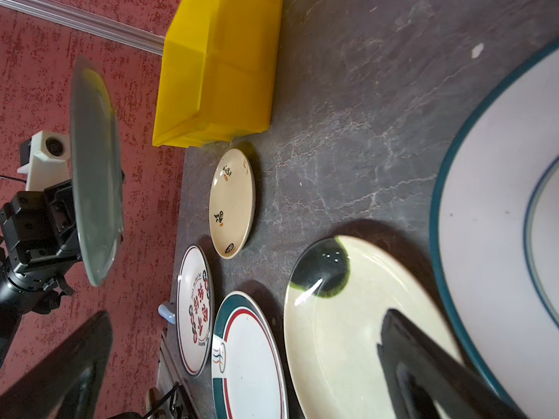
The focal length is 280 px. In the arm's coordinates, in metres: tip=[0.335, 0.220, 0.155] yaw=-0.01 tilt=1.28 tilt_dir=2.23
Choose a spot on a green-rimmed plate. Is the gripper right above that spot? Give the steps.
Green-rimmed plate: at (248, 379)
Going straight down, the gripper lands at: (450, 313)
Gap right in the picture ≈ -0.255 m
Gap up in the picture ≈ -0.084 m
Picture right, in the arm's axes = (cos(yaw), sin(yaw)) = (cos(-0.01), sin(-0.01)) = (1.000, -0.010)
Picture up, in the arm's axes = (-sin(yaw), cos(yaw)) = (0.010, 1.000)
Move = gap right × picture right + gap up × picture up = -0.255 × (1.000, -0.010) + (-0.084) × (0.010, 1.000) = (-0.256, -0.081) m
Goal = tip + move = (0.335, 0.220) + (-0.256, -0.081) = (0.079, 0.139) m
Length of the move = √((-0.256)² + (-0.081)²) = 0.269 m
Lined up (within 0.02 m)? 0.269 ≥ 0.02, so no
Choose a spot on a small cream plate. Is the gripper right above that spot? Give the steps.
Small cream plate: at (231, 199)
Going straight down, the gripper lands at: (450, 313)
Gap right in the picture ≈ -0.289 m
Gap up in the picture ≈ 0.135 m
Picture right, in the arm's axes = (cos(yaw), sin(yaw)) = (cos(-0.01), sin(-0.01)) = (1.000, -0.010)
Picture up, in the arm's axes = (-sin(yaw), cos(yaw)) = (0.010, 1.000)
Move = gap right × picture right + gap up × picture up = -0.289 × (1.000, -0.010) + 0.135 × (0.010, 1.000) = (-0.288, 0.138) m
Goal = tip + move = (0.335, 0.220) + (-0.288, 0.138) = (0.047, 0.358) m
Length of the move = √((-0.288)² + 0.138²) = 0.319 m
Lined up (within 0.02 m)? 0.319 ≥ 0.02, so no
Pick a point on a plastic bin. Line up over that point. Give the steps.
Plastic bin: at (223, 33)
Going straight down, the gripper lands at: (450, 313)
Gap right in the picture ≈ -0.127 m
Gap up in the picture ≈ 0.266 m
Picture right, in the arm's axes = (cos(yaw), sin(yaw)) = (cos(-0.01), sin(-0.01)) = (1.000, -0.010)
Picture up, in the arm's axes = (-sin(yaw), cos(yaw)) = (0.010, 1.000)
Move = gap right × picture right + gap up × picture up = -0.127 × (1.000, -0.010) + 0.266 × (0.010, 1.000) = (-0.124, 0.267) m
Goal = tip + move = (0.335, 0.220) + (-0.124, 0.267) = (0.211, 0.487) m
Length of the move = √((-0.124)² + 0.267²) = 0.294 m
Already lined up (within 0.02 m)? 0.294 ≥ 0.02, so no
